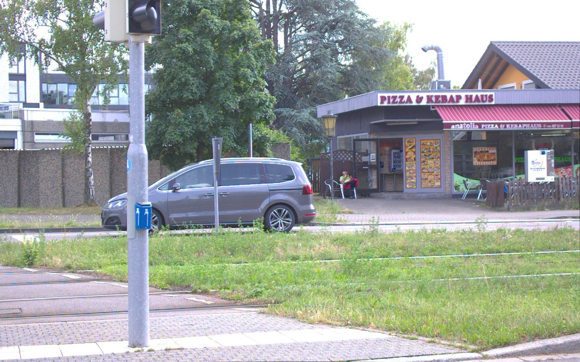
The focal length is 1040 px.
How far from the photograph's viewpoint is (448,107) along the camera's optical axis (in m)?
37.0

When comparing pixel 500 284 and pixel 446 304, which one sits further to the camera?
pixel 500 284

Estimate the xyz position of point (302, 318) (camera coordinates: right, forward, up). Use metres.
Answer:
(0.14, 9.55, -1.29)

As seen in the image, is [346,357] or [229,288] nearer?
[346,357]

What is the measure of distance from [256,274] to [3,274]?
4.03 metres

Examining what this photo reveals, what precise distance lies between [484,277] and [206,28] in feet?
70.9

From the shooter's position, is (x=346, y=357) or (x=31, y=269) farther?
(x=31, y=269)

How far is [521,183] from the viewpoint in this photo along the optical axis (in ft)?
110

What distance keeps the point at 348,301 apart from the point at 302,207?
12.6m

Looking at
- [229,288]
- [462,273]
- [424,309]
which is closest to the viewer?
[424,309]

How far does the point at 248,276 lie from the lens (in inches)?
515

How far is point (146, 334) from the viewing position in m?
7.92

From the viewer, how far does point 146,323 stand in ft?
31.3

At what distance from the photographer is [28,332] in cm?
912

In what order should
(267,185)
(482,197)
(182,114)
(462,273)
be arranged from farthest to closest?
(482,197)
(182,114)
(267,185)
(462,273)

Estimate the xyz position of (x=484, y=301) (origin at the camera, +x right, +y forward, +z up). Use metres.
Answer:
(1.93, 10.19, -1.22)

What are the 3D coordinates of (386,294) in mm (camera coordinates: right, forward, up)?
(984, 10366, -1171)

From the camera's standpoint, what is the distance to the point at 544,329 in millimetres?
8232

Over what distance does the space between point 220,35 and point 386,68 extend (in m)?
33.9

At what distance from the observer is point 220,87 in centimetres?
3351

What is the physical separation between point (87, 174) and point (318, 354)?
33765mm

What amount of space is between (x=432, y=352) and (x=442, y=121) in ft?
102

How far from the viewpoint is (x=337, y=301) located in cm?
1012
